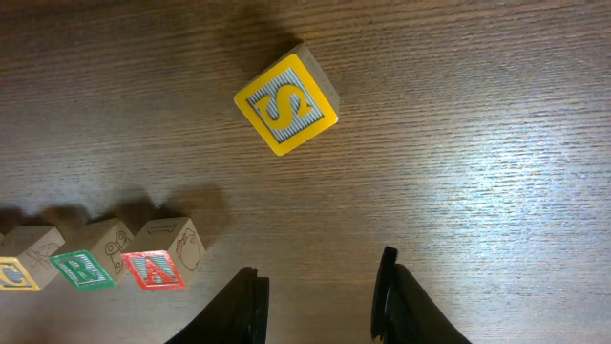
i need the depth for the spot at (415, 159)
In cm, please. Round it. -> 16
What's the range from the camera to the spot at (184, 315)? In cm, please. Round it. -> 24
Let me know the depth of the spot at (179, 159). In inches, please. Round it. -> 7
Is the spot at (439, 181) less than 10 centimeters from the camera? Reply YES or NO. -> NO
